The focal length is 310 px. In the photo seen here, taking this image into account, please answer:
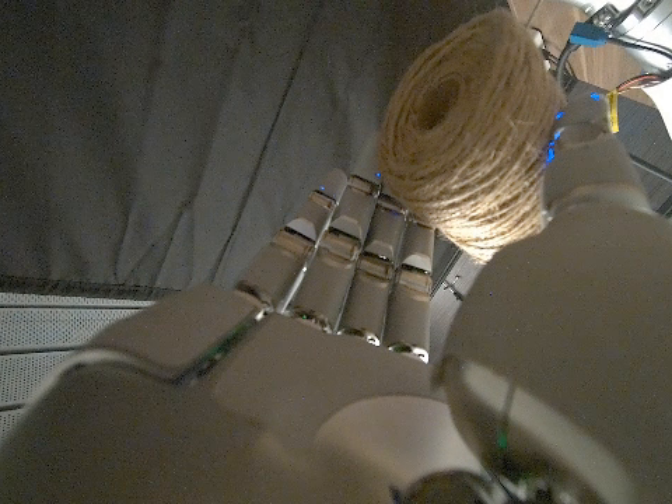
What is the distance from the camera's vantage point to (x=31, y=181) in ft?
1.605

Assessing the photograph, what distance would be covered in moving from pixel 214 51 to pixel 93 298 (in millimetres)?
457

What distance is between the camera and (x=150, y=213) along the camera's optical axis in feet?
1.891

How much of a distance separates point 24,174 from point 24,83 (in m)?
0.113

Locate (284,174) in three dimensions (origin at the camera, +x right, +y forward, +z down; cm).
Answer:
(-9.4, 63.5, -14.0)

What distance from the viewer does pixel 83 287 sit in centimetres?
60.1

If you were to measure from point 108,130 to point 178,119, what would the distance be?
0.290ft

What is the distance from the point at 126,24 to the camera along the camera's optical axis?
1.426 ft

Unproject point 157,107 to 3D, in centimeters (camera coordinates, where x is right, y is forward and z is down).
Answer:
(-25.1, 49.5, -19.2)

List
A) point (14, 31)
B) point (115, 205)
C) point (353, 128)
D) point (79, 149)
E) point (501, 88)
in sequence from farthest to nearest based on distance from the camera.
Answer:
1. point (353, 128)
2. point (115, 205)
3. point (79, 149)
4. point (14, 31)
5. point (501, 88)

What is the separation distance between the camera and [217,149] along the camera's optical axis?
0.559m

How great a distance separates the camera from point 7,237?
0.517 metres

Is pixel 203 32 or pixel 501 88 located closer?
pixel 501 88

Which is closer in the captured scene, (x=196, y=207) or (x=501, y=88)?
(x=501, y=88)

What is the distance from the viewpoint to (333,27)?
20.58 inches

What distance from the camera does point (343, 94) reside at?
0.591 meters

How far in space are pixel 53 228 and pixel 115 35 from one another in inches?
11.06

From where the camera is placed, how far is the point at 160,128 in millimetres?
510

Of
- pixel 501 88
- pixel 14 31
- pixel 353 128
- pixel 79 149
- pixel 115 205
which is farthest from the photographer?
pixel 353 128

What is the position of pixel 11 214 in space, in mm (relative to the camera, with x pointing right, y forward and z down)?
(-445, 503, -46)

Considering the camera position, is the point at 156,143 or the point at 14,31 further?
the point at 156,143

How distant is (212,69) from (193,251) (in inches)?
12.05

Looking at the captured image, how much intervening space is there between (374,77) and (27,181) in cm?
54.6
